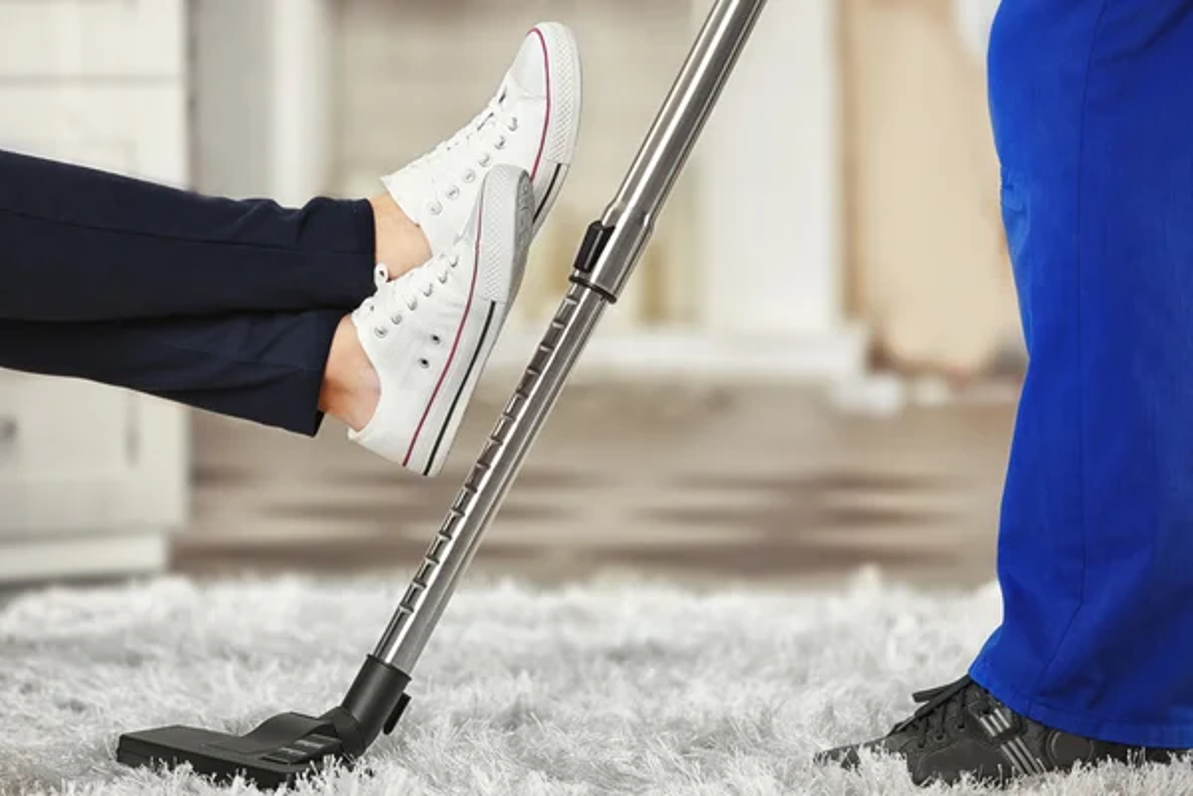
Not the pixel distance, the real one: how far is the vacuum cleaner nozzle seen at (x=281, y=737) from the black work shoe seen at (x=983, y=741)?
Around 1.8 feet.
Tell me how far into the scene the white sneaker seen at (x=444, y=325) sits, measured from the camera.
Around 6.3 feet.
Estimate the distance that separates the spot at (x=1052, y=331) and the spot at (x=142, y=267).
Around 2.2 feet.
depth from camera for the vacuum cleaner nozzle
Around 6.4 feet.
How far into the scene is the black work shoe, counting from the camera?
Around 6.2 feet.
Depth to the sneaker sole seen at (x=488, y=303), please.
Around 6.3 feet.
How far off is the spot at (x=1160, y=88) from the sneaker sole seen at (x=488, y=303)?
Around 1.7 feet.
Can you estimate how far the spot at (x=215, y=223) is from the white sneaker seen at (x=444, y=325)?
Around 0.6 feet.
